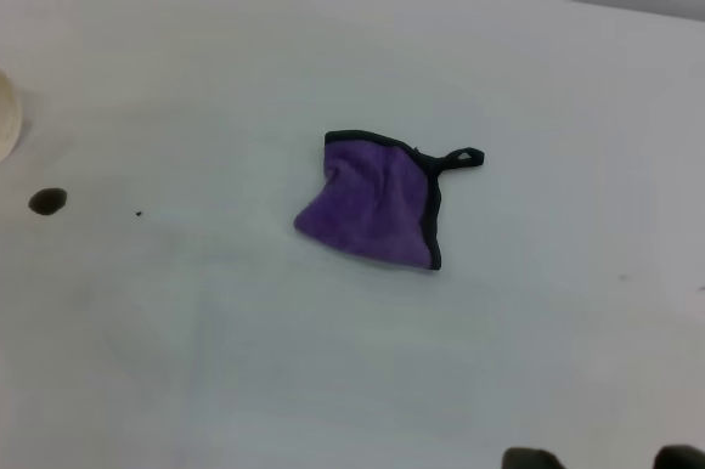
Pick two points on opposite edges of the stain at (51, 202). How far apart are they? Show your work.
Physical span ≈ 2.8 cm
Opposite edges: (29, 202), (66, 202)
Span in the image = 66 − 29 = 37 px
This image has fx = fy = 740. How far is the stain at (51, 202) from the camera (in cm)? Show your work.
Distance = focal length × physical span / span in the image = 740 × 2.8 / 37 = 56.0 cm
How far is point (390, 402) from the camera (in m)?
0.495
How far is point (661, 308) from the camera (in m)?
0.535
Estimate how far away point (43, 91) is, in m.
0.637
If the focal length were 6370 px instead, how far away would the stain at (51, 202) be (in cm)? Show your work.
Distance = focal length × physical span / span in the image = 6370 × 2.8 / 37 = 482.1 cm
